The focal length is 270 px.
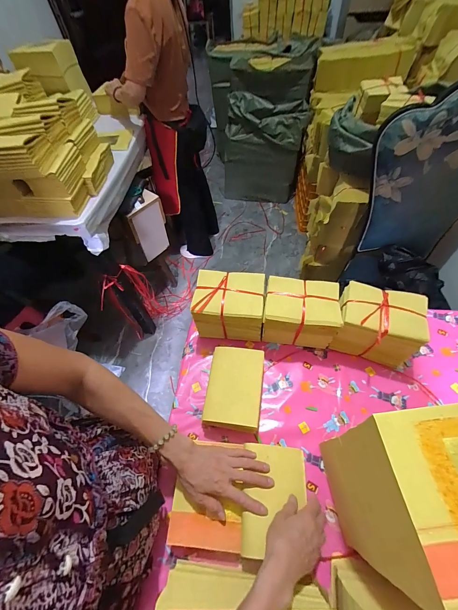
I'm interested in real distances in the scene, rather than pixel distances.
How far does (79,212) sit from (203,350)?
0.643 m

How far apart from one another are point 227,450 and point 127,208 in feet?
3.536

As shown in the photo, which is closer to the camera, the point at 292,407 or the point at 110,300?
the point at 292,407

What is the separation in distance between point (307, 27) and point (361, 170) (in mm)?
1338

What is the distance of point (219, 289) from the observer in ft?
1.999

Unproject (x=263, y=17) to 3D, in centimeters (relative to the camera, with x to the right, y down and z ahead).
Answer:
(22.2, -183.4, 169.9)

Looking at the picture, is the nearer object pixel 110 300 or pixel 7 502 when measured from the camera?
pixel 7 502

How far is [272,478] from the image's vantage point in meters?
0.477

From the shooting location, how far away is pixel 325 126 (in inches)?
54.29

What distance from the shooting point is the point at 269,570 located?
0.325 metres

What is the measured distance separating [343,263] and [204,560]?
1.397 m

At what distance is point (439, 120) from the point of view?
0.796 metres

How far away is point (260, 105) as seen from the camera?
1.605m

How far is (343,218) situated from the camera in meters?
1.228

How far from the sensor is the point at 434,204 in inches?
38.33

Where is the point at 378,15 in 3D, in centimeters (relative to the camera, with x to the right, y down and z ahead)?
(82.1, -159.4, 146.7)

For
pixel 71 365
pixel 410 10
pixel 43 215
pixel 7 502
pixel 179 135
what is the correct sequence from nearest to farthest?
1. pixel 7 502
2. pixel 71 365
3. pixel 43 215
4. pixel 179 135
5. pixel 410 10

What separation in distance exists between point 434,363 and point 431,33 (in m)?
1.653

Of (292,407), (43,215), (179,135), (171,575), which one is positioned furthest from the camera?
(179,135)

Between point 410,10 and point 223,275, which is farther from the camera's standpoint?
point 410,10

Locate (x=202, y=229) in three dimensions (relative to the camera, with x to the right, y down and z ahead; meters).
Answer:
(-0.182, -0.512, 1.809)

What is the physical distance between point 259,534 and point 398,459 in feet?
0.944

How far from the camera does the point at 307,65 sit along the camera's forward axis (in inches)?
57.54
